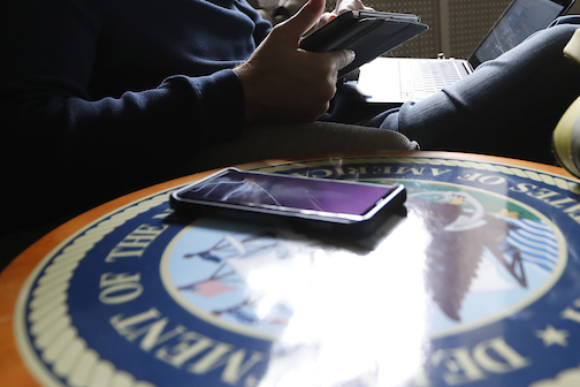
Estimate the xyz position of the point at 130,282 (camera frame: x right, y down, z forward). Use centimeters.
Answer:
(-12, 6, 52)

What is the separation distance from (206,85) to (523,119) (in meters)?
0.46

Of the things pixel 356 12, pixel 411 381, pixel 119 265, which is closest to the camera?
pixel 411 381

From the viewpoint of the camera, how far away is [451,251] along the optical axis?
50 cm

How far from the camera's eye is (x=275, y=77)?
2.86 ft

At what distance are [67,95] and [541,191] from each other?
0.58 m

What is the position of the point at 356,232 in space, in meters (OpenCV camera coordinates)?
(0.06, 0.03, 0.54)

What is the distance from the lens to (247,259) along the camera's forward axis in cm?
53

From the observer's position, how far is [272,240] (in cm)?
56

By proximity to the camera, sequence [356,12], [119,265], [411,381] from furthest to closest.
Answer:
1. [356,12]
2. [119,265]
3. [411,381]

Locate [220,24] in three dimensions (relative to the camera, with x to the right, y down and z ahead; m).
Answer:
(-0.12, -0.30, 1.11)

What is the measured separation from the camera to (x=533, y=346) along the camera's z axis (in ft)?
1.24

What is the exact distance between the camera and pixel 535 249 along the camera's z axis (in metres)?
0.49

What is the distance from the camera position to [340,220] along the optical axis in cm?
55

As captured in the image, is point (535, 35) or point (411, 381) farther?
point (535, 35)

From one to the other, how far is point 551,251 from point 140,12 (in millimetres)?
727

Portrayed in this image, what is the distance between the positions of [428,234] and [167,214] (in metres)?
0.26

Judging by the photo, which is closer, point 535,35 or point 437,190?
point 437,190

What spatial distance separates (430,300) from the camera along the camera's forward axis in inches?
17.3

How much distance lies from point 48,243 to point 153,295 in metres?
0.18

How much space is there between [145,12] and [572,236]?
0.73m

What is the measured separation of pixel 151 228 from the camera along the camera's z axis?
62cm
